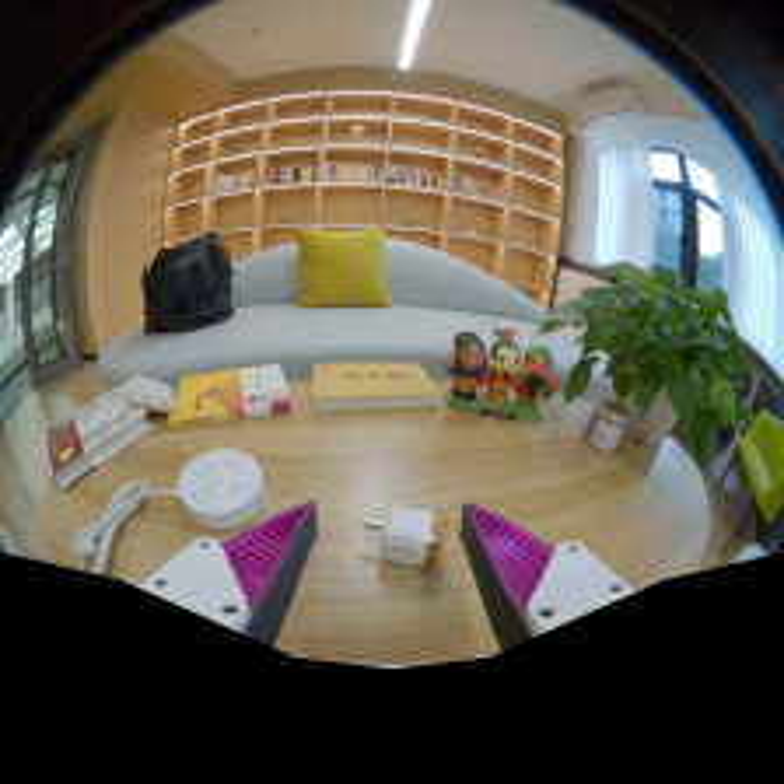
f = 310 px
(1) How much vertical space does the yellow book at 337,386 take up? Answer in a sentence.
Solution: Its top is 2.5 cm up.
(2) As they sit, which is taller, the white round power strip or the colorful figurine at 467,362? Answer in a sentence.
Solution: The colorful figurine is taller.
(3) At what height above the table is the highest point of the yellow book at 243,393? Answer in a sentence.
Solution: It reaches 2.1 cm.
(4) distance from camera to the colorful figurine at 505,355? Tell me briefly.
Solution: 47.9 cm or so.
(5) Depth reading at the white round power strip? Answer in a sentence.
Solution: The depth is 27.1 cm.
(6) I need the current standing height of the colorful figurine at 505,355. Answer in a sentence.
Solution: It's 13.0 cm tall.
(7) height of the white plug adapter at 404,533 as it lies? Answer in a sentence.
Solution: Its top is 5.1 cm up.
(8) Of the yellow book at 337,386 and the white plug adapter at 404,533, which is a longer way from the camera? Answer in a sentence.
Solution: The yellow book sits farther back.
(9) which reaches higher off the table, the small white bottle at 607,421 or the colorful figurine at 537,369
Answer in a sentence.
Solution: The colorful figurine is taller.
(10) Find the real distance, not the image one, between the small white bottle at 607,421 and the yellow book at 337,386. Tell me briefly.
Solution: 45.2 cm
